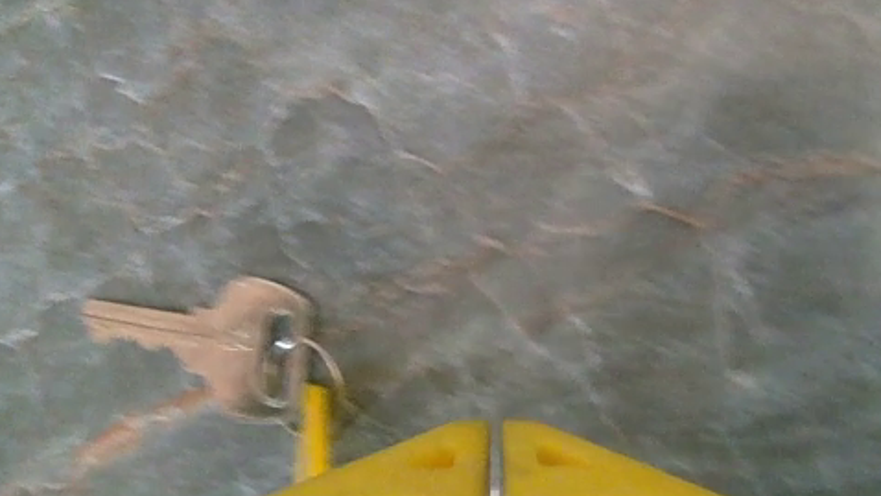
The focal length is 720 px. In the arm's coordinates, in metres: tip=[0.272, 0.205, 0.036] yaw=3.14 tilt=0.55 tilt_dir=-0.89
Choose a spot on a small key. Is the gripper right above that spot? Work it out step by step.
Small key: at (220, 343)
Spot straight below the gripper: (545, 403)
Error right in the picture ≈ -0.061 m
Error up in the picture ≈ 0.005 m
Picture right, in the arm's axes = (cos(yaw), sin(yaw)) = (cos(3.14), sin(3.14)) = (-1.000, 0.002)
Picture up, in the arm's axes = (-sin(yaw), cos(yaw)) = (-0.002, -1.000)
Move = error right × picture right + error up × picture up = -0.061 × (-1.000, 0.002) + 0.005 × (-0.002, -1.000) = (0.061, -0.005) m
New position = tip + move = (0.272, 0.205) + (0.061, -0.005) = (0.333, 0.200) m
Length of the move = √(0.061² + (-0.005)²) = 0.061 m
Lined up (within 0.02 m)? 0.061 ≥ 0.02, so no
